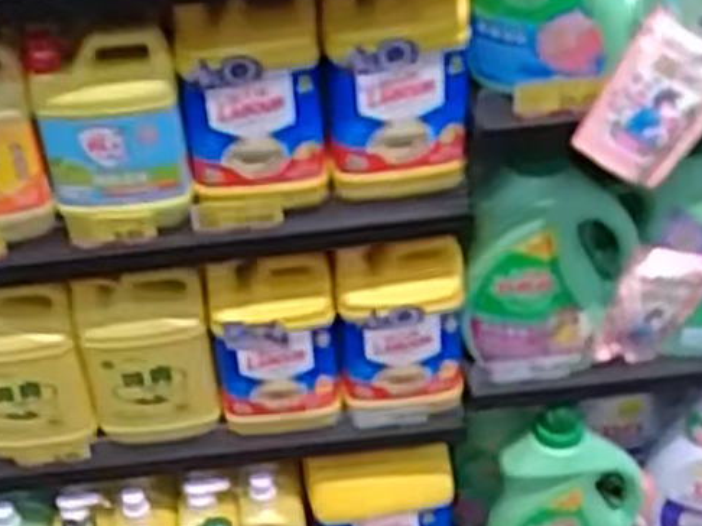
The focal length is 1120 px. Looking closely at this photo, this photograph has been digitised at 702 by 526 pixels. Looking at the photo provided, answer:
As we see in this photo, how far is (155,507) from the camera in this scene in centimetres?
144.2

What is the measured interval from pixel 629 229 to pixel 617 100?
0.225 metres

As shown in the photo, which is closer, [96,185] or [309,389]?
[96,185]

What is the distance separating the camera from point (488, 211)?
1275 mm

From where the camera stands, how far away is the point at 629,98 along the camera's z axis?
1.132 m

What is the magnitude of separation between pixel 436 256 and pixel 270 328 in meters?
0.209

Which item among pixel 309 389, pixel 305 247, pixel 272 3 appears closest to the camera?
pixel 272 3

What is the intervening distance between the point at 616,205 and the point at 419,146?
25.0cm

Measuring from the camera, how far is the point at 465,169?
4.023 ft

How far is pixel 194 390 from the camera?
4.410ft

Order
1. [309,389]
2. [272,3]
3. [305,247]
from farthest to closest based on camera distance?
[309,389] > [305,247] > [272,3]

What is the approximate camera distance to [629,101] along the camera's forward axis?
3.715 ft

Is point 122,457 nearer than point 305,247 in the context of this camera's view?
No

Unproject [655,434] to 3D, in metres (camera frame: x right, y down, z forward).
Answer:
(0.432, 0.245, 1.635)

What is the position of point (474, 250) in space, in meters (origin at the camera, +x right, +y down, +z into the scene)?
(0.143, -0.014, 1.320)

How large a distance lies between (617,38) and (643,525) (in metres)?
0.735

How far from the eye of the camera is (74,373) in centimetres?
130.9

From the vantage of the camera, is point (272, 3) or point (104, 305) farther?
point (104, 305)

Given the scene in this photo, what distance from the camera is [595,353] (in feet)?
4.583

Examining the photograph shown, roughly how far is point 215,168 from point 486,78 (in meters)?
0.294

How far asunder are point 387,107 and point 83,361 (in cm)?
47.0

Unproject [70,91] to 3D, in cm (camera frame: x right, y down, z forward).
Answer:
(-27.4, -16.7, 107.4)

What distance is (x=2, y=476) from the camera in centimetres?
138.2
